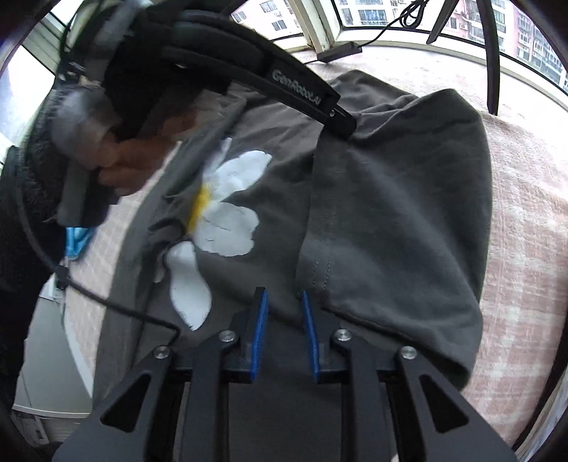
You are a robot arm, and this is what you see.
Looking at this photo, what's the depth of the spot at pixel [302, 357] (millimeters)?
134 mm from the camera.
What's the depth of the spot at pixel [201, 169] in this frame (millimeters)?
Approximately 229 mm.
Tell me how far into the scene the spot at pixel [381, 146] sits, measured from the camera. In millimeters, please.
I'd say 158 mm.
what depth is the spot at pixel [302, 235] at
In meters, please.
Maybe 0.164 m.
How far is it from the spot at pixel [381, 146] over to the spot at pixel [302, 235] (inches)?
I'd say 3.9 in.
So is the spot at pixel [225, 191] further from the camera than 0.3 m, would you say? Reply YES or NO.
NO
